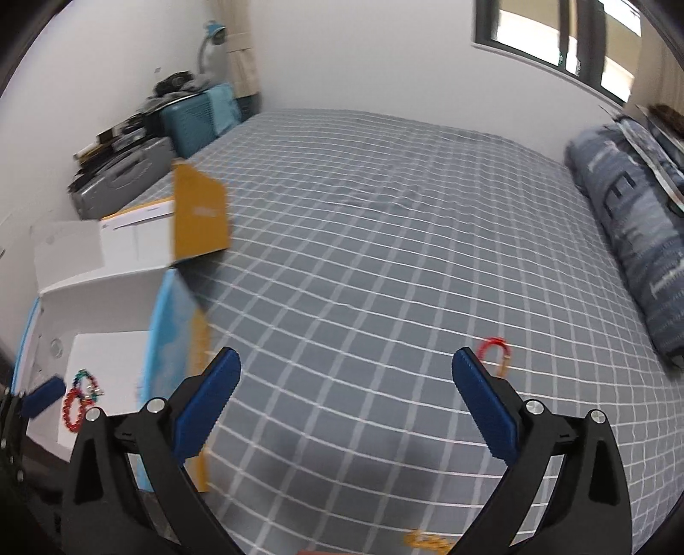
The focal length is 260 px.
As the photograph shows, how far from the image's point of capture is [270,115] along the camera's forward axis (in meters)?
1.00

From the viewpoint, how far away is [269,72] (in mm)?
929

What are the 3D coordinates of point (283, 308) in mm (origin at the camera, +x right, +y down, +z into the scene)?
(-93, 42, 362)

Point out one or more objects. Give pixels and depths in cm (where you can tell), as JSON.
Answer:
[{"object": "window", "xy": [555, 30]}, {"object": "blue patterned pillow", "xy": [632, 238]}, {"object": "grey checked bedspread", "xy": [384, 255], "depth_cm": 44.8}]

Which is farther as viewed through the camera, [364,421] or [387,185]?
[387,185]

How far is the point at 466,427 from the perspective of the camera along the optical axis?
0.790 feet

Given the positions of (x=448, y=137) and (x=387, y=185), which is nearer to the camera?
(x=387, y=185)

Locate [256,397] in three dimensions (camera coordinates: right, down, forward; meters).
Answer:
(-0.108, 0.138, 0.267)

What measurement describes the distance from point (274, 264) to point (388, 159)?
0.53 meters

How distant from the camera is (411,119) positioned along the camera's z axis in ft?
3.02

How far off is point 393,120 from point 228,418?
1.07 m

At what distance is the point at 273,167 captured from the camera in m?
0.71

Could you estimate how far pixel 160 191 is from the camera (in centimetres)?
64.8

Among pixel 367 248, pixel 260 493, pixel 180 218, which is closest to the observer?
pixel 260 493

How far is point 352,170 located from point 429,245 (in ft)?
1.15

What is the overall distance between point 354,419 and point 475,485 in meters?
0.16

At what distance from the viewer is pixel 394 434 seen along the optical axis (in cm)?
24.2

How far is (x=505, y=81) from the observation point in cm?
65.0
